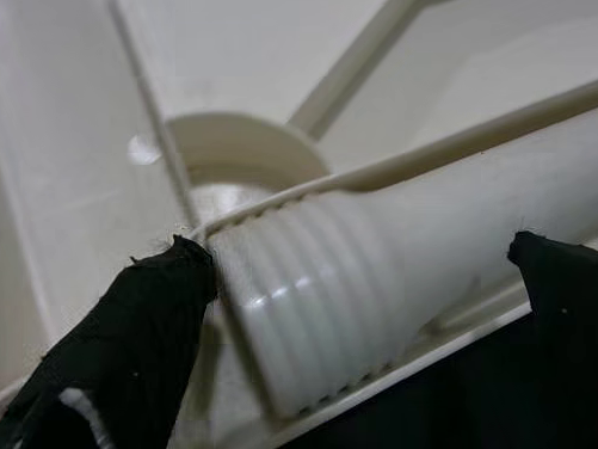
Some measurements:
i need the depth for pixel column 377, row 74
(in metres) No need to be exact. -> 0.19 metres
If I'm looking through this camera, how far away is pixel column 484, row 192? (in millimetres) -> 124 millimetres
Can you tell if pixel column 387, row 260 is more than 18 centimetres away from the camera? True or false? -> false
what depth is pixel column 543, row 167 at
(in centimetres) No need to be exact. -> 13 centimetres
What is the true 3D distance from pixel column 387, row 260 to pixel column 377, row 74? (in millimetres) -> 103 millimetres
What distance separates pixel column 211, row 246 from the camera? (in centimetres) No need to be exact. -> 12 centimetres
